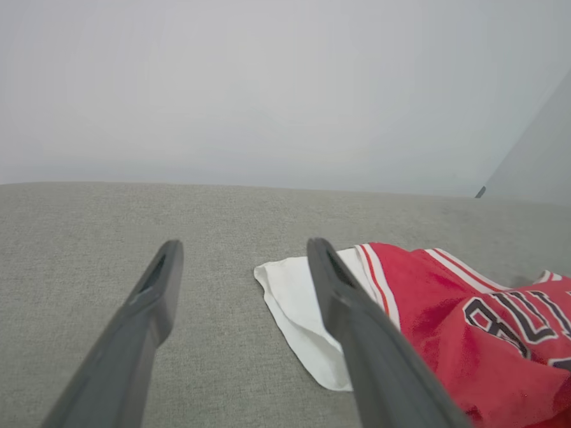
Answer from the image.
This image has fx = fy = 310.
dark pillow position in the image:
no dark pillow in this image
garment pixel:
column 507, row 336
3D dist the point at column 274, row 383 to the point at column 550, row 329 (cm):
21.3
